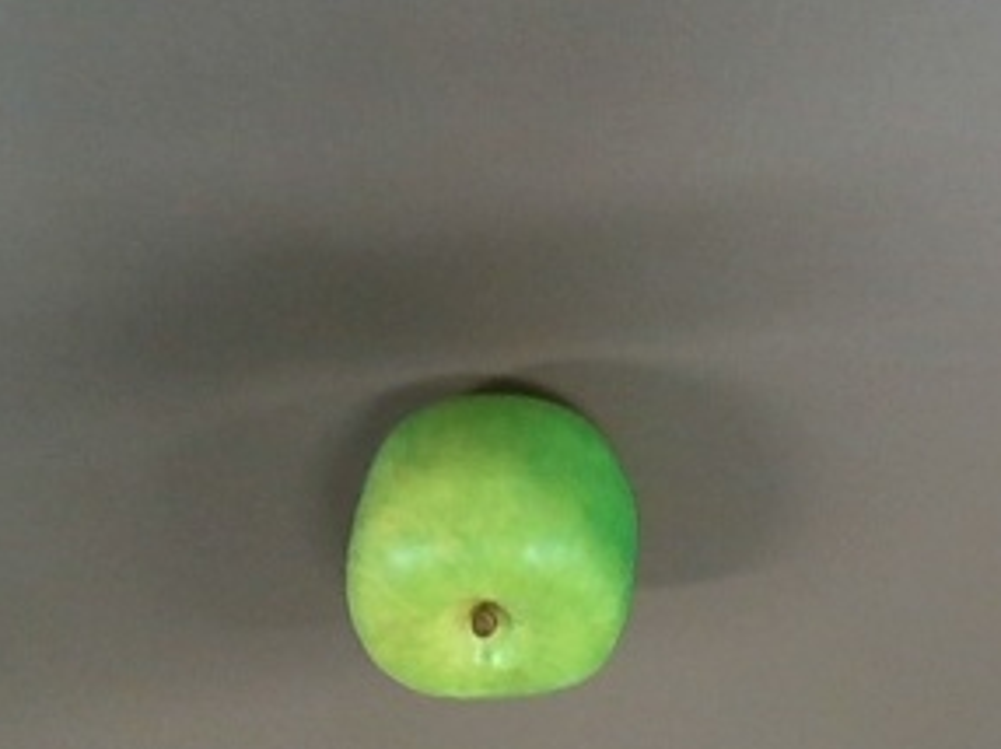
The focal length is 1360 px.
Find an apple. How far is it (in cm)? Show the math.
Location: (495, 547)
Endpoints: (491, 390), (491, 698)
Size in the image = 698 - 390 = 308 px
Actual size: about 8.2 cm
Distance = focal length * actual size / size in the image = 1360 * 8.2 / 308 = 36.2 cm
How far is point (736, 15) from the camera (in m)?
0.334
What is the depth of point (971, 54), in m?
0.338
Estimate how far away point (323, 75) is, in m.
0.342
